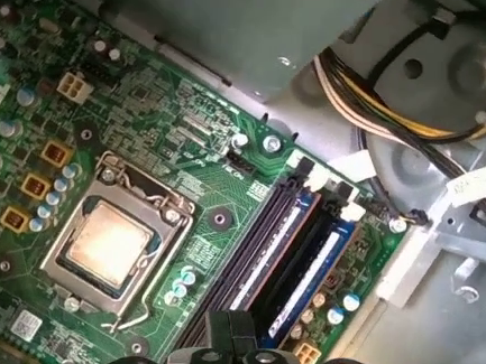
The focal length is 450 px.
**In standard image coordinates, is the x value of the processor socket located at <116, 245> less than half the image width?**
yes

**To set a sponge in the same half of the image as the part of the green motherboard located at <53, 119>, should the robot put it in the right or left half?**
left

